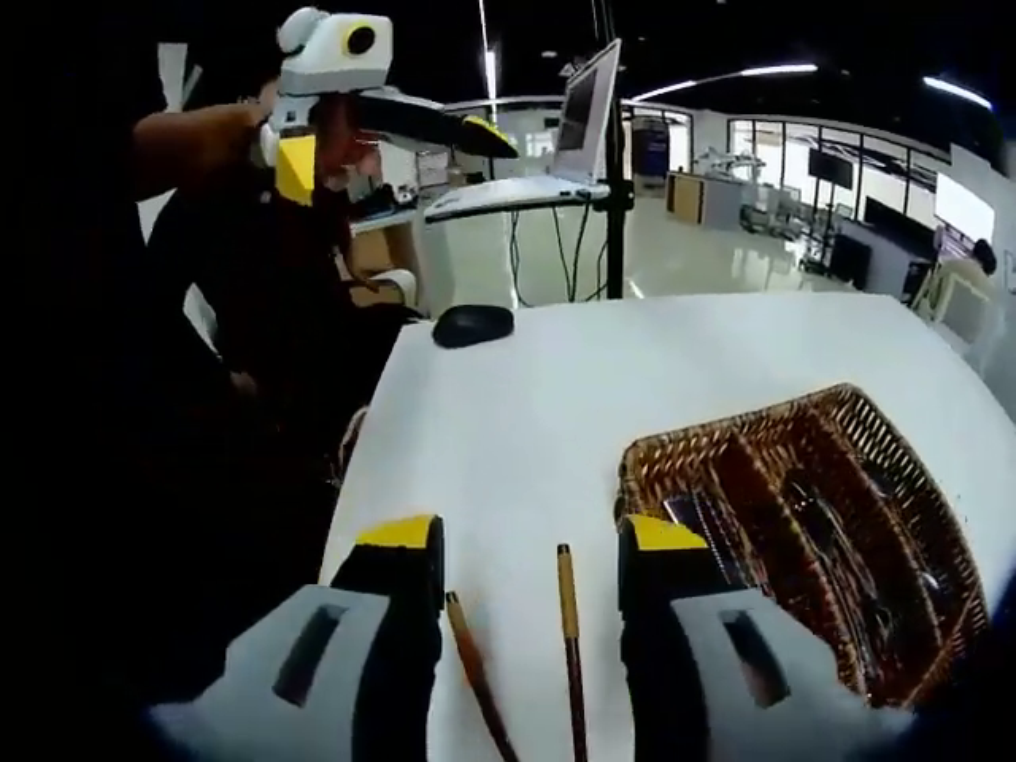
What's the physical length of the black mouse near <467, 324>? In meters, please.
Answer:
about 0.100 meters
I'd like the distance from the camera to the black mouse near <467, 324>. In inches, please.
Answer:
about 15.3 inches
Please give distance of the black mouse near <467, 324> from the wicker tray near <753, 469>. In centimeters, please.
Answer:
about 32.7 centimeters
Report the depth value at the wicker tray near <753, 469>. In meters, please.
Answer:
about 0.169 meters
